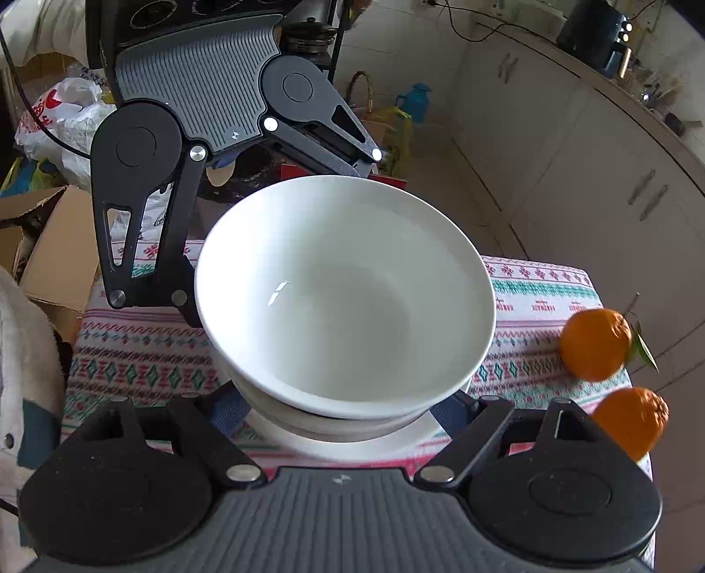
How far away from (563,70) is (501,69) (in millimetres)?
370

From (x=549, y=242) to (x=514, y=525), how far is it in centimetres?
120.9

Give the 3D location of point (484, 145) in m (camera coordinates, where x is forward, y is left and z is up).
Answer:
(1.267, -0.647, 0.712)

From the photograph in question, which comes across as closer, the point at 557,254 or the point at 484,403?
the point at 484,403

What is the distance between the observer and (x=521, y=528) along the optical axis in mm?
37

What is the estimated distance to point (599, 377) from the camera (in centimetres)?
24.6

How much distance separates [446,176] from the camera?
1.467 m

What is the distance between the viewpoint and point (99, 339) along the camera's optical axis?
20.8cm

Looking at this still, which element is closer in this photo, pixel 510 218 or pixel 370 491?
pixel 370 491

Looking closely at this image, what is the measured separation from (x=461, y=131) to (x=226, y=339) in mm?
1709

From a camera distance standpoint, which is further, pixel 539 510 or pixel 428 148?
pixel 428 148

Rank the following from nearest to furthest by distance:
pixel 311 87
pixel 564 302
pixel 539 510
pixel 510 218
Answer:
pixel 539 510 → pixel 311 87 → pixel 564 302 → pixel 510 218

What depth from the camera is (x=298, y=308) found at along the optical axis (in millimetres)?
144

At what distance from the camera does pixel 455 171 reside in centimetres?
150.2

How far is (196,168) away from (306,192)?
0.049 m

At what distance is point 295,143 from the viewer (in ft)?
0.479

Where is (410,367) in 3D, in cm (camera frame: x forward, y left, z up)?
(12.4, -2.7, -2.5)

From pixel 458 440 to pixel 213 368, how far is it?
19.4 cm

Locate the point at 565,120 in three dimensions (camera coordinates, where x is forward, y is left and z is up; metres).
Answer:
(0.797, -0.770, 0.624)

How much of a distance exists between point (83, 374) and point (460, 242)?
26.7cm

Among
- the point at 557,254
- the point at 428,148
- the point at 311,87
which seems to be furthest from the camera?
the point at 428,148

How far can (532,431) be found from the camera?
0.084 metres

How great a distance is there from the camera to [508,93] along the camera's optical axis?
1036 mm
